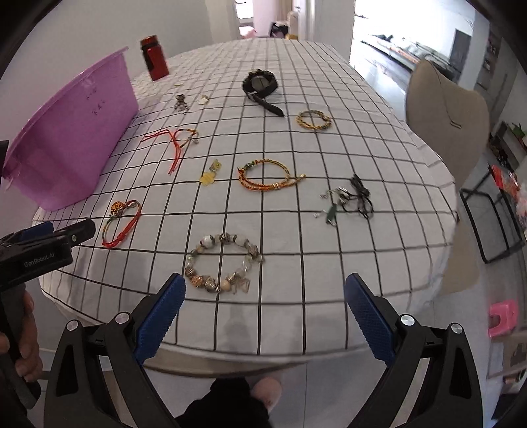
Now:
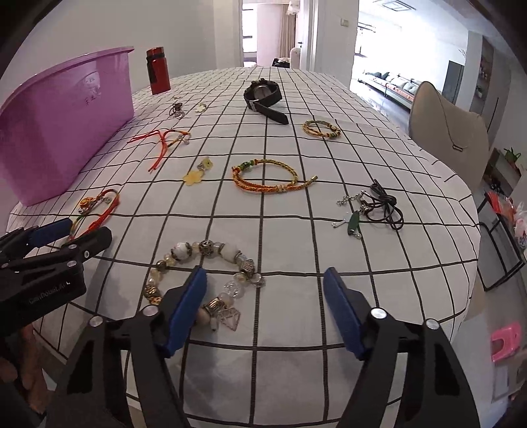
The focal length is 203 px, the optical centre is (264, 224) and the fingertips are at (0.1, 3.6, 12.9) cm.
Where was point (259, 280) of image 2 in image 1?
[261, 259]
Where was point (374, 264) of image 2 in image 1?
[344, 246]
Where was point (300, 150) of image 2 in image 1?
[294, 146]
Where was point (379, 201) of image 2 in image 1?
[354, 195]
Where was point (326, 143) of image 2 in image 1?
[317, 135]
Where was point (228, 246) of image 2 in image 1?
[239, 236]
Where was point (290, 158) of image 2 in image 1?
[285, 155]
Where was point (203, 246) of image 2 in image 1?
[222, 237]
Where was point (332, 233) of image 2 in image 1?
[313, 222]
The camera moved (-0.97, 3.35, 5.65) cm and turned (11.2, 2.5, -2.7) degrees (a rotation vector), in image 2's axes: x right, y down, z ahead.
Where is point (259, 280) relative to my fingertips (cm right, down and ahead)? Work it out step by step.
Match in image 1: (261, 259)
Lens distortion: small
Without the rotation = (261, 259) rotated by (-11.2, -2.5, 2.7) degrees = (249, 302)
Disparity in y = 302 - 280 = 22 px
Pixels from centre = 302 - 224 = 78 px
Depth = (focal length × move down - pixels from centre × move ahead) / disparity = (203 × 3.35 - 78 × 5.65) / 22 = (680.05 - 440.7) / 22 = 239.35 / 22 = 10.9 cm
Right of the camera = (x - centre x) × depth / focal length = (259 - 264) × 10.9 / 203 = -0.3 cm
Down from the camera = (y - centre y) × depth / focal length = (280 - 224) × 10.9 / 203 = 3.0 cm
Offset = (right, down, depth) - fingertips = (-0.3, 3.0, 10.9) - (0.1, 3.6, 12.9) = (-0.4, -0.6, -2.0) cm
Between the fingers? maybe
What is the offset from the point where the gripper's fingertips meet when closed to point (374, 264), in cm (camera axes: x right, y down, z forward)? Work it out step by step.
Match in image 1: (344, 246)
Lens distortion: too large to triangulate
Depth by eye ≈ 12.8 cm
Right of the camera ≈ 7.9 cm
Down from the camera ≈ 2.8 cm
Offset = (right, down, depth) - fingertips = (7.9, 2.8, 12.8) - (0.1, 3.6, 12.9) = (7.8, -0.8, -0.1) cm
Between the fingers? no
